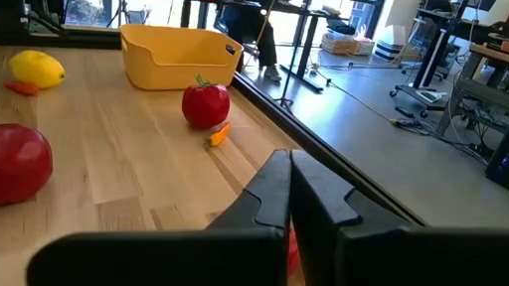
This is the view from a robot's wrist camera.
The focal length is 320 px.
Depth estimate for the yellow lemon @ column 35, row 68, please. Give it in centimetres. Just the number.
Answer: 44.9
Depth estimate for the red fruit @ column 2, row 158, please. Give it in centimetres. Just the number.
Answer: 25.0
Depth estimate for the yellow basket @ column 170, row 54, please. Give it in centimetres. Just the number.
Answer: 64.7
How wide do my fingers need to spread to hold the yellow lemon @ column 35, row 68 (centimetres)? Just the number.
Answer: 4.5
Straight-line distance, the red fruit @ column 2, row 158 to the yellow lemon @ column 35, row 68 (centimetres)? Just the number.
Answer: 24.9
